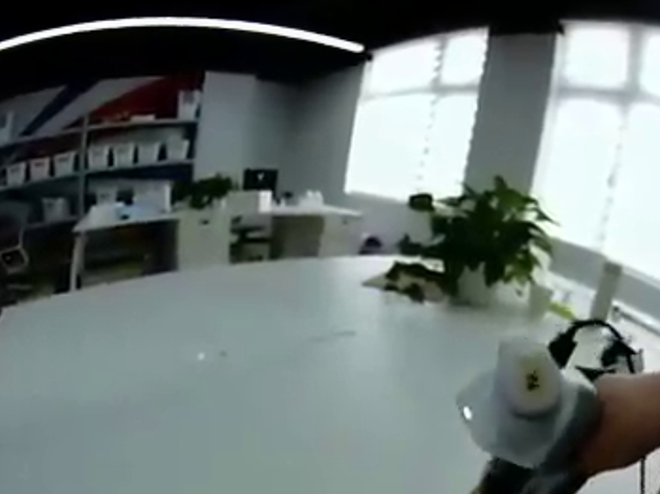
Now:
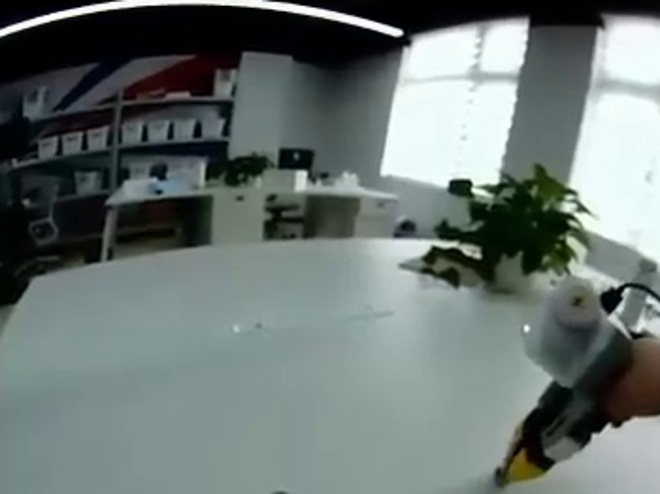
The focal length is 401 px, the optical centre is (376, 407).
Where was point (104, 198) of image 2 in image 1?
[72, 225]
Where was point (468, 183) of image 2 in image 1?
[429, 198]
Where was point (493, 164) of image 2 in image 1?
[454, 177]
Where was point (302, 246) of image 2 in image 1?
[268, 268]
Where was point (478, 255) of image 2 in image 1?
[440, 269]
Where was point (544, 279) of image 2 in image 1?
[507, 289]
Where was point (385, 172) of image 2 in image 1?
[349, 189]
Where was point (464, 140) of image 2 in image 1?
[426, 154]
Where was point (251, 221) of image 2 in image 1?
[217, 244]
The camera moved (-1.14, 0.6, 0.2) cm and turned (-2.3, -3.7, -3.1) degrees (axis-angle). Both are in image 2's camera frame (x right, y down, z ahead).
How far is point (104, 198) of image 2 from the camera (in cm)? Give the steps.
Match in image 1: (72, 225)
Lens distortion: too large to triangulate
Depth: about 352.4 cm
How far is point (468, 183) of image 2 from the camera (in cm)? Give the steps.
Match in image 1: (429, 198)
Lens distortion: too large to triangulate
Depth: about 90.8 cm
